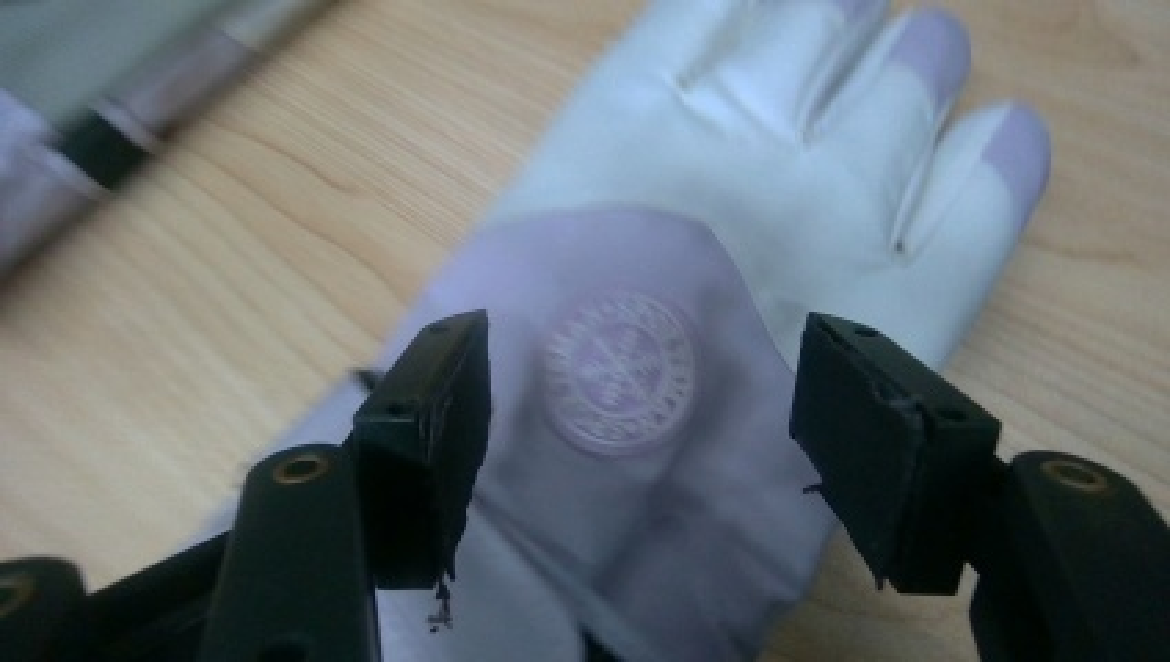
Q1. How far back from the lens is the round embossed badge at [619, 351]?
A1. 0.136 m

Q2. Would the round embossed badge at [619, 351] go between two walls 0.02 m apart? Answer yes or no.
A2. no

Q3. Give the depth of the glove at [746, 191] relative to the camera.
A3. 0.158 m

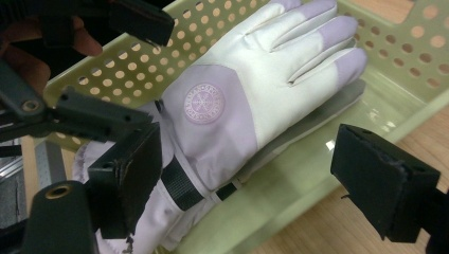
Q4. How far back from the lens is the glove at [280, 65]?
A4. 0.160 m

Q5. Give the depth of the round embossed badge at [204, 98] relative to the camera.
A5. 0.162 m

